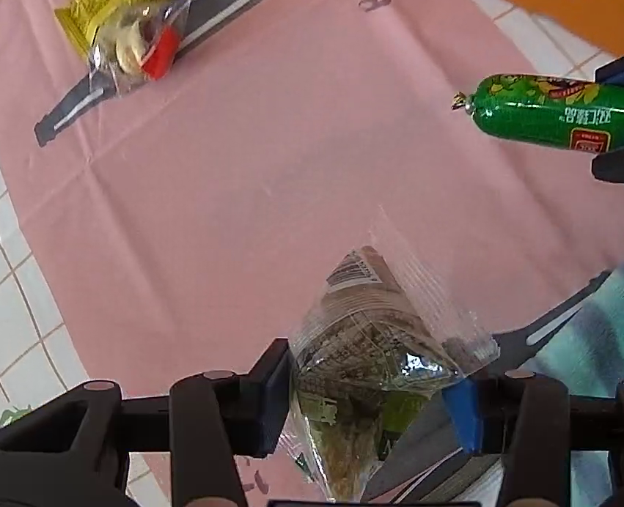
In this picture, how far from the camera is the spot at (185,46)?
29.7 cm, roughly.

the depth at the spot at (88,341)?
Close to 28.9 cm.

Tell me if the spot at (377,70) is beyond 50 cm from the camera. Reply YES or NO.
NO

